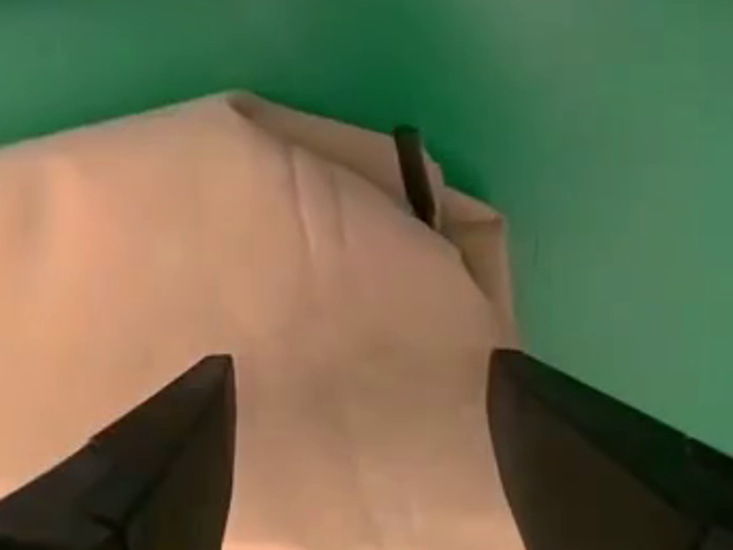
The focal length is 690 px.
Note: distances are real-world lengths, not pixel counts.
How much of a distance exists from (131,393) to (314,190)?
0.197ft

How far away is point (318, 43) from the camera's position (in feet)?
0.51

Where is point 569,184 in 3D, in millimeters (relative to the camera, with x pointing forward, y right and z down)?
(170, 47, -21)

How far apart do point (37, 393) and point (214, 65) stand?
0.278ft

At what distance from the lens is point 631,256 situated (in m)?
0.18

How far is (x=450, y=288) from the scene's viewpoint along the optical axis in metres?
0.14

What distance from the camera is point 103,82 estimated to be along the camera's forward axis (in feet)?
0.51

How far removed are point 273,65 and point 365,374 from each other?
2.84 inches

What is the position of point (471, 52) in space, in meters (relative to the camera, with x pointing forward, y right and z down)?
(0.157, 0.023, -0.050)

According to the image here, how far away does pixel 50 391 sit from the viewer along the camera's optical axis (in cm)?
14.8

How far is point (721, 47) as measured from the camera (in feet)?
0.52

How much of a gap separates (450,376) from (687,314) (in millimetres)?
74

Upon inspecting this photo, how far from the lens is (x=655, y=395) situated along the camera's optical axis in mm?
188

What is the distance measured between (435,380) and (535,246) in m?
0.05

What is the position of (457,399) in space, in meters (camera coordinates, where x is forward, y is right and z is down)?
(0.146, 0.018, 0.026)

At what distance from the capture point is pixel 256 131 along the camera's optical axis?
5.46 inches

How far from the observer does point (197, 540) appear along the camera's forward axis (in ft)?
0.26

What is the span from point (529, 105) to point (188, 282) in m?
0.09
